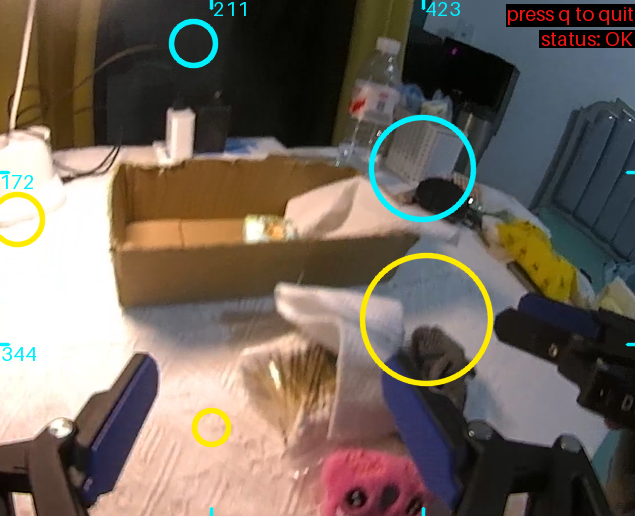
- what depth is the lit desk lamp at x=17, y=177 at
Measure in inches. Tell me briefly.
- About 10.3 inches.
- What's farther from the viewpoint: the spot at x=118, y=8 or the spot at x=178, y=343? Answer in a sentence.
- The spot at x=118, y=8 lies farther out.
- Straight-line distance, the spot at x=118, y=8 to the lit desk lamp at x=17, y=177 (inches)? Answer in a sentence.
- It's about 20.6 inches.
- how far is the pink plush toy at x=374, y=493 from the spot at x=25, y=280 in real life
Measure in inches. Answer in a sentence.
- It comes to 12.0 inches.
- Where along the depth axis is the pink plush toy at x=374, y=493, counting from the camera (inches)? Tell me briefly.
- Close to 6.1 inches.
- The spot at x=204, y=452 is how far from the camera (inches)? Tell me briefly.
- Around 6.8 inches.
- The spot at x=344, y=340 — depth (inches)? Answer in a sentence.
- I'd estimate 7.3 inches.
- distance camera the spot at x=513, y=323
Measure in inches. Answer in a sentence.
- The depth is 6.2 inches.
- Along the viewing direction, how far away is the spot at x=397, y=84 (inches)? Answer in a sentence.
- That's 17.0 inches.
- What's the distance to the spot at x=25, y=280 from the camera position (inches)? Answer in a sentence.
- The depth is 8.4 inches.
